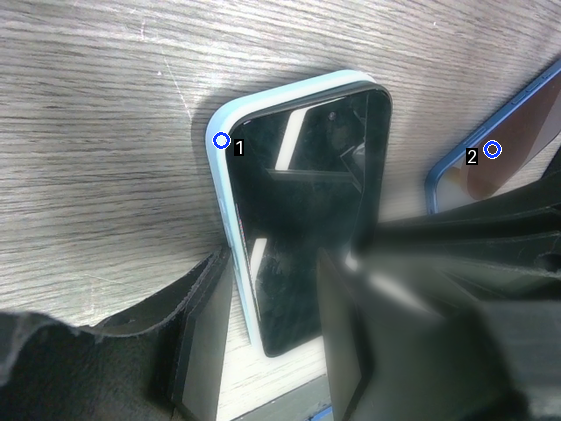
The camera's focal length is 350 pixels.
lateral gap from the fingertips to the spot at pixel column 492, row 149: 15 cm to the right
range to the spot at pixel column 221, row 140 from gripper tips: 6 cm
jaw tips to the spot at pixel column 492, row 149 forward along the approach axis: 10 cm
